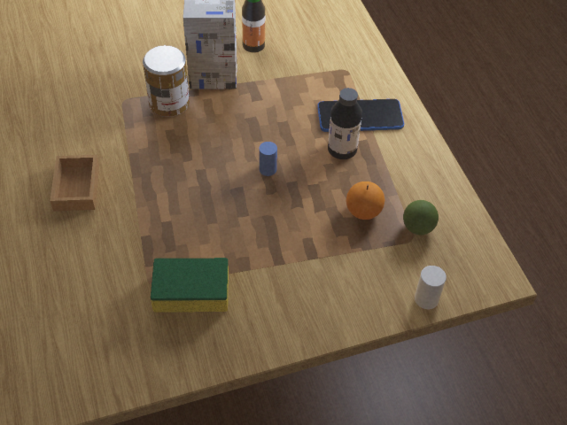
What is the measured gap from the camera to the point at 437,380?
1.859 m

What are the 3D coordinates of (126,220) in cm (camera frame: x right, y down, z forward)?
(-25.7, 1.4, 135.6)

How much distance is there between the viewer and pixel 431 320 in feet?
4.114

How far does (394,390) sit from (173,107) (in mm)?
817

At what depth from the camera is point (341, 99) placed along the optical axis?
1357mm

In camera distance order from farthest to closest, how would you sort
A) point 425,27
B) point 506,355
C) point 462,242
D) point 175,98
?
point 425,27 > point 506,355 > point 175,98 > point 462,242

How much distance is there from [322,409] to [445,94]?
3.482 feet

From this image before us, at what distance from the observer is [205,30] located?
4.719ft

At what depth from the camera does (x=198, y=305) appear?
123.6cm

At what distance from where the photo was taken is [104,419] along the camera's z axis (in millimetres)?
1150

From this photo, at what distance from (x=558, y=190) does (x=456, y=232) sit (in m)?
0.965

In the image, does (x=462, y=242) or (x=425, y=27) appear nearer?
(x=462, y=242)

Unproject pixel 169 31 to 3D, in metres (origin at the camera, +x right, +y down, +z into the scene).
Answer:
(-0.226, -0.360, 1.647)

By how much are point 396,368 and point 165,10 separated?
931 mm

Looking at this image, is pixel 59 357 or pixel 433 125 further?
pixel 433 125

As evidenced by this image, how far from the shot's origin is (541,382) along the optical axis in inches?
73.30

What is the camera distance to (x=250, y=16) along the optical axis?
5.068 feet
